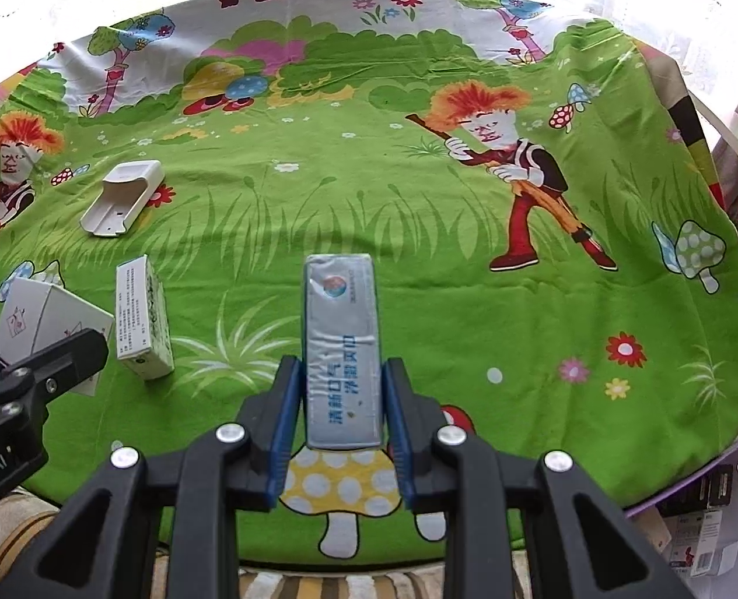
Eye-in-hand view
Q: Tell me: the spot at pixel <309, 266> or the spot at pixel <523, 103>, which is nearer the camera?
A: spot at pixel <309, 266>
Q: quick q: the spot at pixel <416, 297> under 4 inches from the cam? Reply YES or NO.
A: NO
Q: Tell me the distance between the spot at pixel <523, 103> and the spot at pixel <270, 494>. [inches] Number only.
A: 16.5
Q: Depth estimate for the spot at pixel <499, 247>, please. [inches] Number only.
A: 9.8
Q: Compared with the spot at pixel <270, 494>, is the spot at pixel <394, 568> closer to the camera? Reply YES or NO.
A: NO
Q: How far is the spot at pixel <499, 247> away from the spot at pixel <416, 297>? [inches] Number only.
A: 3.1
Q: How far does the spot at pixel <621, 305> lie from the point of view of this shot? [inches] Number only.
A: 8.7
